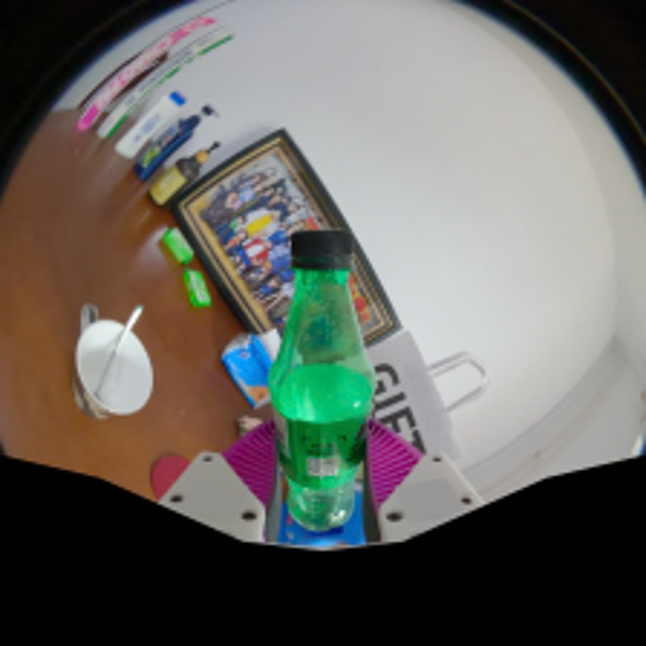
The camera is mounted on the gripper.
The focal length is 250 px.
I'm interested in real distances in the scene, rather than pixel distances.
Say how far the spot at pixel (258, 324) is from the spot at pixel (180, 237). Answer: 29.0 cm
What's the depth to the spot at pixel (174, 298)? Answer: 42.6 cm
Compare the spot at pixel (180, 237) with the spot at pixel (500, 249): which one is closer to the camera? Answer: The spot at pixel (180, 237)
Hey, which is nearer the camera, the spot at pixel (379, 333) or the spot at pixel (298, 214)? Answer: The spot at pixel (298, 214)
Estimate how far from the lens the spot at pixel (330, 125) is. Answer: 51.9 cm
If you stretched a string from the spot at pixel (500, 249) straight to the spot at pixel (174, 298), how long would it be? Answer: 89.3 cm
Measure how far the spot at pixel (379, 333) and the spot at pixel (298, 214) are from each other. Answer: 37.4 cm
